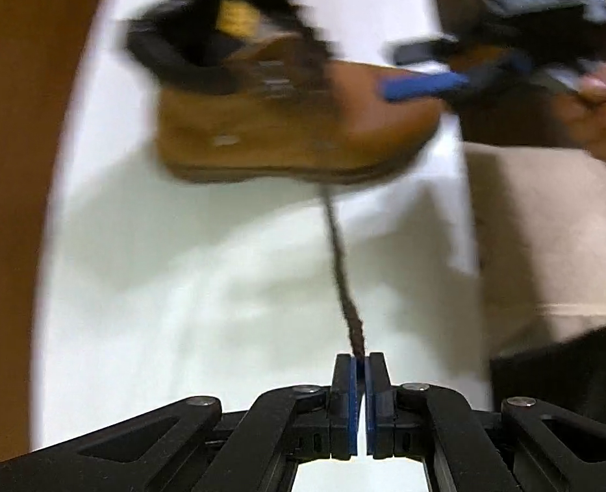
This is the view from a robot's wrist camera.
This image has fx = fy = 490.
> Which is further into the scene, the point at (292, 17) or the point at (212, 226)? Reply in plain English.
The point at (212, 226) lies farther out.
> I need to know: is the point at (546, 258) over 200 centimetres from the camera? Yes or no?
No
> Tell me by how much the point at (171, 230) is farther from the camera than the point at (414, 58). Reply in plain English.
Around 10.8 centimetres, I think.
> How far away from the viewer does the point at (130, 199) sit? Reply in plain English.
The camera is 46.8 centimetres from the point at (130, 199).
> Looking at this photo, what's the depth of the point at (369, 231)? Reply in plain English.
Close to 48.1 centimetres.
> Could you tell me how far apart the point at (546, 258) and the point at (171, 230) really are? Reply in plain English.
Best guess: 60.5 centimetres.
